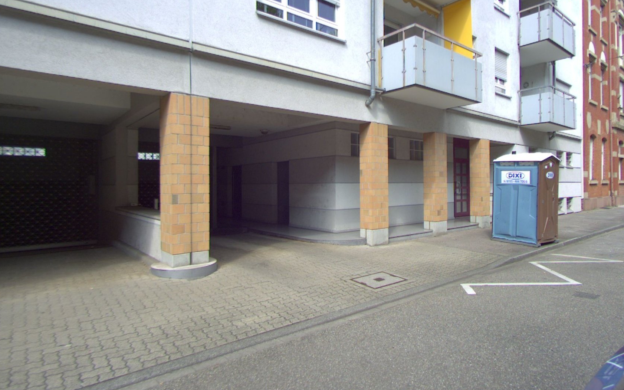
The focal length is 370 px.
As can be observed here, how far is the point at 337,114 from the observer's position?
7.78 meters

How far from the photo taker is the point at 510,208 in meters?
9.18

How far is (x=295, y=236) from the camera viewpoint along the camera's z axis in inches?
359

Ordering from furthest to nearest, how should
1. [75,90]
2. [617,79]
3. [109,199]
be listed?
[617,79] > [109,199] > [75,90]

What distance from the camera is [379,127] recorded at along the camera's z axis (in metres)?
8.60

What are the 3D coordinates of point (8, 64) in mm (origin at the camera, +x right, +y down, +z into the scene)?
(-3665, -1515, 4505)

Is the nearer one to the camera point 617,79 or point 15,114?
point 15,114

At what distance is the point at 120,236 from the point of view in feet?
29.2

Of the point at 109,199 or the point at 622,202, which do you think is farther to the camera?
the point at 622,202

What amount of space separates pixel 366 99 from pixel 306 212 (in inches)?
147

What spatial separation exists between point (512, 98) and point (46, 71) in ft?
44.3

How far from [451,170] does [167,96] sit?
10.1 meters

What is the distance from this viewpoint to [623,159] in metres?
22.7

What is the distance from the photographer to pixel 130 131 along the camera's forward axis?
31.2 ft

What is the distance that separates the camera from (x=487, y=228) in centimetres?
1149

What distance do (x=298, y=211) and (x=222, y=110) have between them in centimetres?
353

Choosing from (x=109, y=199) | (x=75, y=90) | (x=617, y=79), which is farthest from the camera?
(x=617, y=79)

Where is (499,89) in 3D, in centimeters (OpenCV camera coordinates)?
(655, -353, 1253)

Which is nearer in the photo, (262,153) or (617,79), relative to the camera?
(262,153)

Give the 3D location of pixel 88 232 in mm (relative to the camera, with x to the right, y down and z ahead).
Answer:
(-7792, 1234, 13162)

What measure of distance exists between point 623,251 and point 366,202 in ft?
18.8

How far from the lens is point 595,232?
35.2 feet

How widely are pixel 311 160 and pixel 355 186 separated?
144cm
